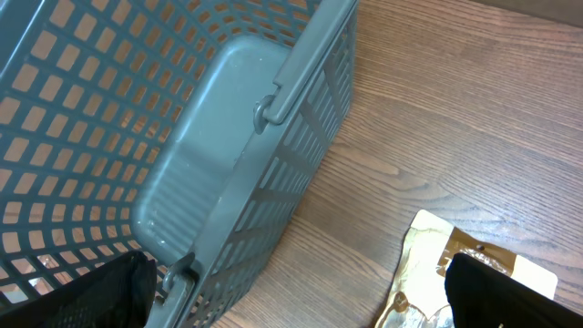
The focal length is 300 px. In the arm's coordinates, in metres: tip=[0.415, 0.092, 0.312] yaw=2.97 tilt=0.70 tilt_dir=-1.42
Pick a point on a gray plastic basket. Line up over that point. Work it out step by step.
Gray plastic basket: pixel (175, 105)
Spot straight below the gripper: (353, 236)
Offset right in the picture ≈ -0.253 m
Offset up in the picture ≈ 0.189 m
Picture right, in the arm's axes = (cos(yaw), sin(yaw)) = (cos(2.97), sin(2.97)) = (-0.985, 0.171)
Picture up, in the arm's axes = (-sin(yaw), cos(yaw)) = (-0.171, -0.985)
Move = offset right * picture right + offset up * picture up = -0.253 * (-0.985, 0.171) + 0.189 * (-0.171, -0.985) = (0.217, -0.229) m
Target = tip + move = (0.415, 0.092) + (0.217, -0.229) = (0.632, -0.137) m
Length of the move = sqrt(0.217^2 + (-0.229)^2) = 0.315 m
Lined up to begin with (within 0.02 m)? 0.315 >= 0.02, so no
